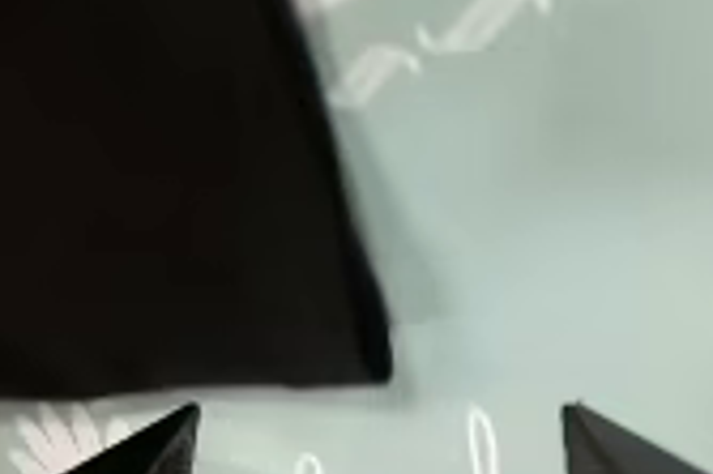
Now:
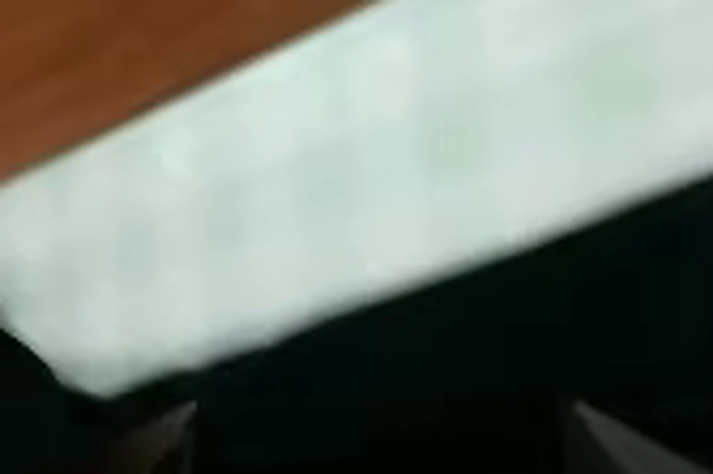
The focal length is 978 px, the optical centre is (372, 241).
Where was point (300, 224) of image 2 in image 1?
out of view
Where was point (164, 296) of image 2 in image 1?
out of view
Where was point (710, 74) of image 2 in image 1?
out of view
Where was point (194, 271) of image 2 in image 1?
out of view
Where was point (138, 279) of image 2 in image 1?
out of view
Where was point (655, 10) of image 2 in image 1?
out of view
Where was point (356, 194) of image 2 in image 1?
out of view
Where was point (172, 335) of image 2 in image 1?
out of view
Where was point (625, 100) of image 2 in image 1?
out of view
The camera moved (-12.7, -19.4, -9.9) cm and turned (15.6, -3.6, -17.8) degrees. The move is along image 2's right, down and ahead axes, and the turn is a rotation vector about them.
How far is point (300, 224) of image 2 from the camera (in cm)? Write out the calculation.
Same point in image 1: out of view, so can't triangulate
Depth by eye ≈ 49.8 cm
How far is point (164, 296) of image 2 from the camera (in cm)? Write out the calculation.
Same point in image 1: out of view, so can't triangulate
Depth by eye ≈ 56.4 cm
